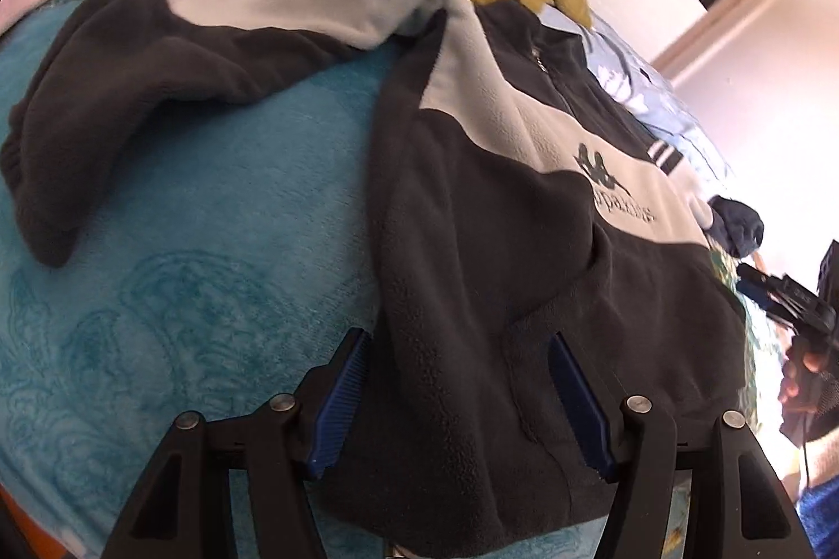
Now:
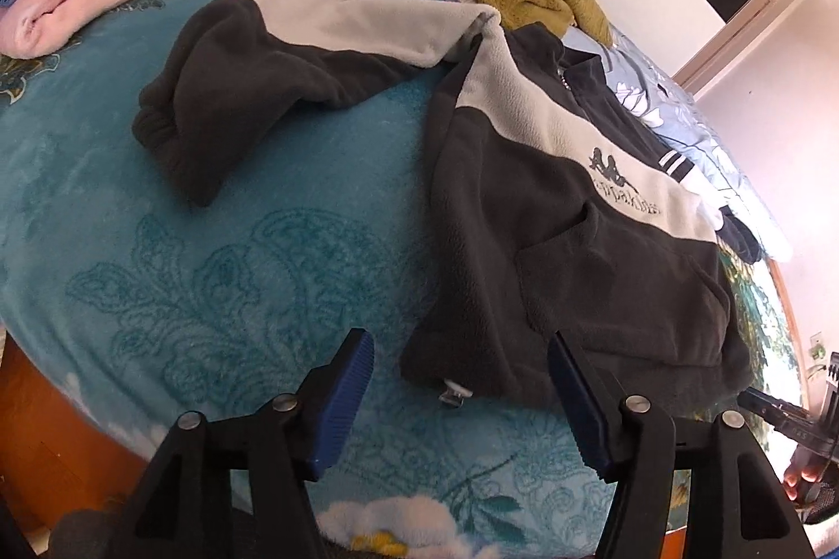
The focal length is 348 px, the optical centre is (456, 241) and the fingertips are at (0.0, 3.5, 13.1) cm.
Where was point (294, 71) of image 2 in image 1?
[170, 61]
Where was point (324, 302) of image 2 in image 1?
[208, 390]
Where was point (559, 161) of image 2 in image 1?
[554, 179]
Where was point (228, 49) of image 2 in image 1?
[105, 42]
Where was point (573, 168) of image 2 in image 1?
[572, 186]
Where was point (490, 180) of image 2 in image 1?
[466, 211]
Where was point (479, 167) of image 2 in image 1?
[451, 193]
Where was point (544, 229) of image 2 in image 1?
[541, 283]
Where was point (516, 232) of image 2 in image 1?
[502, 287]
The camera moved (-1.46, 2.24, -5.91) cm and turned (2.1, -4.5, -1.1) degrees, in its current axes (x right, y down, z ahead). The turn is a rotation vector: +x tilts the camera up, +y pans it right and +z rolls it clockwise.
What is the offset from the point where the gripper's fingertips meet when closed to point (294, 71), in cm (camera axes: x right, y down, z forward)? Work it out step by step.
In image 1: (170, 61)
Lens distortion: too large to triangulate
Estimated depth ≈ 15.2 cm
Right of the camera ≈ -8.5 cm
Down from the camera ≈ -8.9 cm
From the fingertips = (right, down, depth) - fingertips = (-8.5, -8.9, 15.2) - (0.0, 3.5, 13.1) = (-8.5, -12.4, 2.1) cm
Between the fingers? no
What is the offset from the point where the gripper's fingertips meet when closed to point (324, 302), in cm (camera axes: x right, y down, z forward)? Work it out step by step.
In image 1: (208, 390)
Lens distortion: too large to triangulate
Estimated depth ≈ 14.7 cm
Right of the camera ≈ -6.0 cm
Down from the camera ≈ 2.8 cm
From the fingertips = (right, down, depth) - fingertips = (-6.0, 2.8, 14.7) - (0.0, 3.5, 13.1) = (-6.0, -0.7, 1.6) cm
Between the fingers? no
